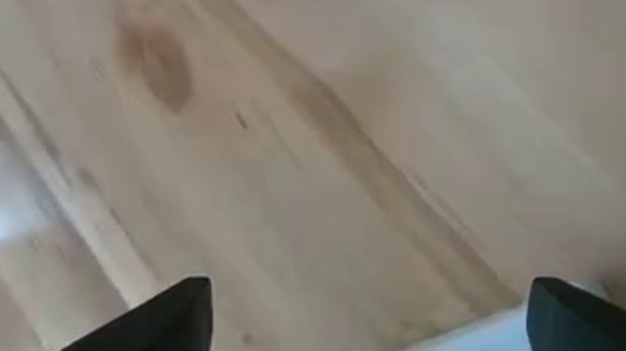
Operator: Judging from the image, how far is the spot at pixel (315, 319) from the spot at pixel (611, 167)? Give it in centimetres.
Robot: Estimated: 8.4 cm.
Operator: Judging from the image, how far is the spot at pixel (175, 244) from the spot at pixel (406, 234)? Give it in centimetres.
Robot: Estimated: 7.6 cm.
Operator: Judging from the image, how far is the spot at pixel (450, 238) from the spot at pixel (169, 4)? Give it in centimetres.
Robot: Estimated: 11.0 cm.
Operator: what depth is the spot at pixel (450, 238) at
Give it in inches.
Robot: About 5.9 in from the camera.
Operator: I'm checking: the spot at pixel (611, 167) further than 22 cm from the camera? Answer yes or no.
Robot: No.
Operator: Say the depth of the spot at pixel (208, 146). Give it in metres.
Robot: 0.186 m.
